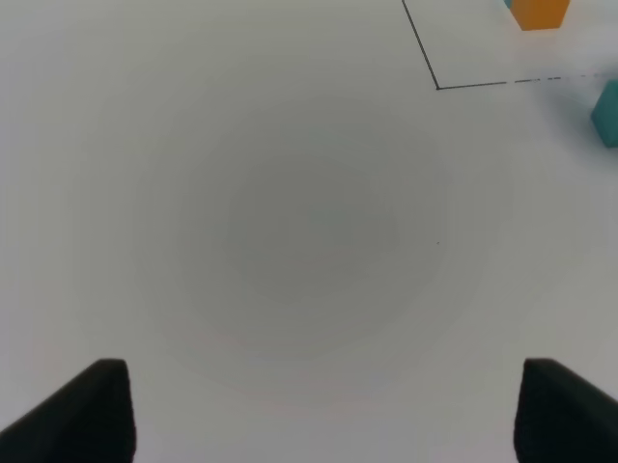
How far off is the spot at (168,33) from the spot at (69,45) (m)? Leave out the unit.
0.093

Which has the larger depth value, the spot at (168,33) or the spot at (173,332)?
spot at (168,33)

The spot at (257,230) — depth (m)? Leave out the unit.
0.433

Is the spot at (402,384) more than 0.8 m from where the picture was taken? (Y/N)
N

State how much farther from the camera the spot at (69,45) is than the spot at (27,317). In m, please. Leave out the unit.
0.177

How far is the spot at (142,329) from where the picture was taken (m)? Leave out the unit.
0.381

